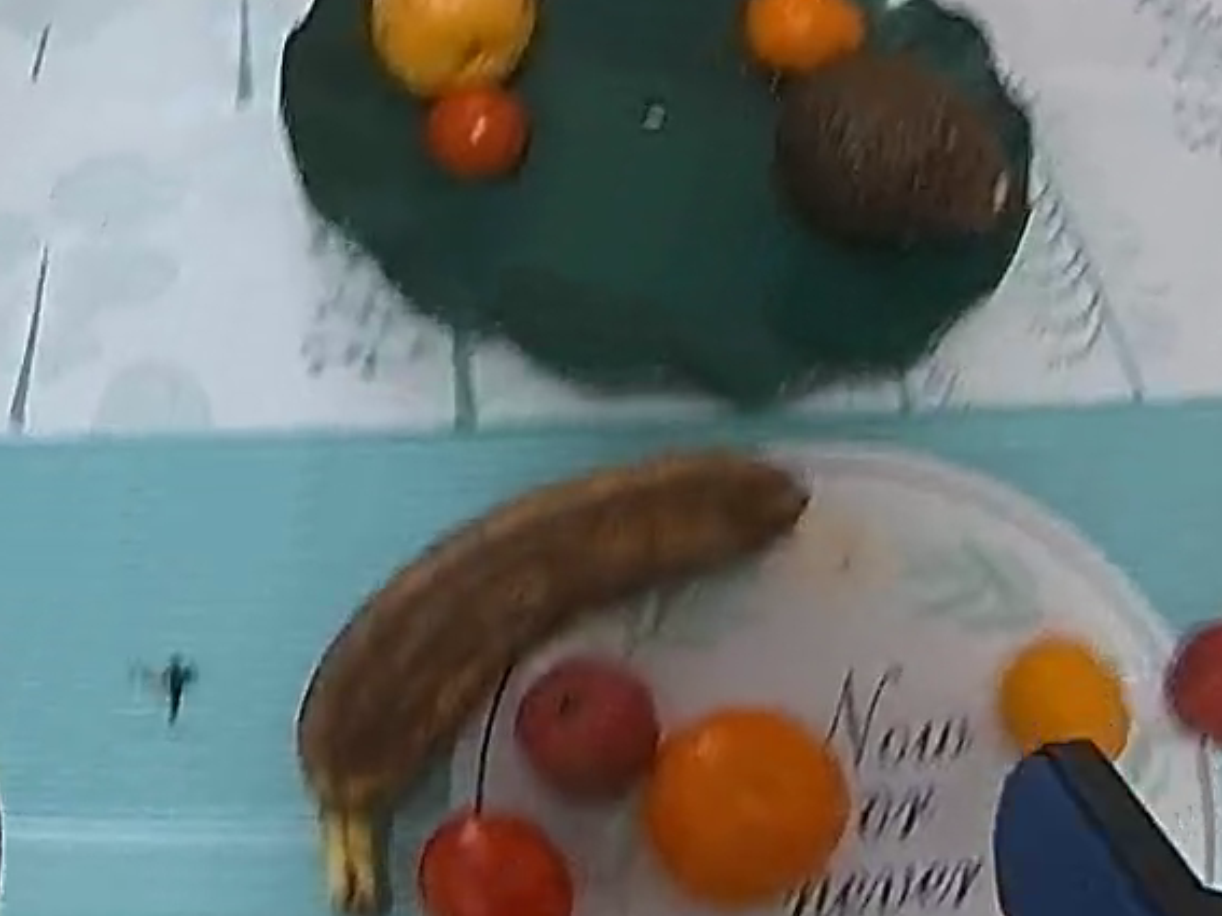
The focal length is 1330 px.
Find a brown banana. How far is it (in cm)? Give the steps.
Location: (535, 595)
Endpoints: (316, 808), (703, 451)
Apparent size = √((703 - 316)² + (808 - 451)²) = 527 px
True size ≈ 12.7 cm
Distance from the camera = focal length · true size / apparent size = 1330 · 12.7 / 527 = 32.1 cm
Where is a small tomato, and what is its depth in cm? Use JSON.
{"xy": [475, 132], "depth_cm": 39.5}
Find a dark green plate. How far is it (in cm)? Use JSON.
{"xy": [664, 294], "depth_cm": 38.5}
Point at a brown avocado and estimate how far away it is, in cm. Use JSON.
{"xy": [895, 154], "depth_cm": 35.8}
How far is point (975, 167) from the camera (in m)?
0.363
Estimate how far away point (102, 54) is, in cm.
45.1
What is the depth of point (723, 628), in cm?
33.1
